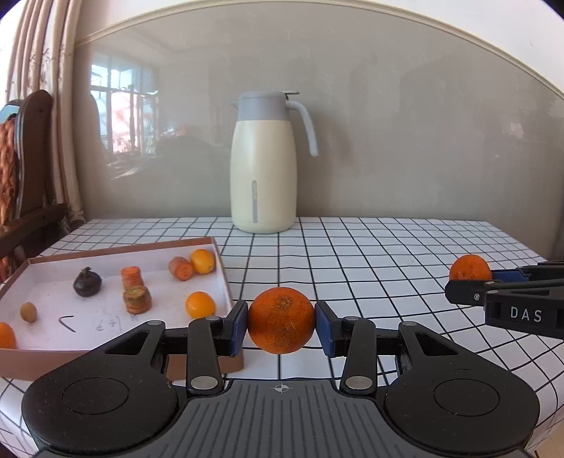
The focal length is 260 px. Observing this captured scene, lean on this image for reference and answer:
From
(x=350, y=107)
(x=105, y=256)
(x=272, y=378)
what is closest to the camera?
(x=272, y=378)

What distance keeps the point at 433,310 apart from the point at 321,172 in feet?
1.369

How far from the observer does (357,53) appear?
1.598ft

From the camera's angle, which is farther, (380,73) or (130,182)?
(130,182)

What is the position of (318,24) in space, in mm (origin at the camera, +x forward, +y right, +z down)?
(459, 87, -517)

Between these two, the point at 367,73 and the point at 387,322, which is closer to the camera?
the point at 387,322

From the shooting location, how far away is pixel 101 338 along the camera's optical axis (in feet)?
0.741

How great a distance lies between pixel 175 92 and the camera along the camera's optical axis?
525 mm

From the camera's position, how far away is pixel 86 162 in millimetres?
577

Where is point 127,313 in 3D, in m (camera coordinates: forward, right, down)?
(0.271, -0.185, 0.084)

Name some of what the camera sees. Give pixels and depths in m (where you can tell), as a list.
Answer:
- checkered table [370,254]: 0.436 m
- orange [281,320]: 0.127 m
- box [219,268]

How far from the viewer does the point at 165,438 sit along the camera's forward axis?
39 mm

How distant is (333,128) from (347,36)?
247mm

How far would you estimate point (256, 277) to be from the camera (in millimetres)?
367

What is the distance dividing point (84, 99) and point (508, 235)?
4.042ft

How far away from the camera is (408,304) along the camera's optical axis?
0.987 ft

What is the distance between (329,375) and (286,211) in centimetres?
35.2

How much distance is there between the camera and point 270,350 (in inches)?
5.12
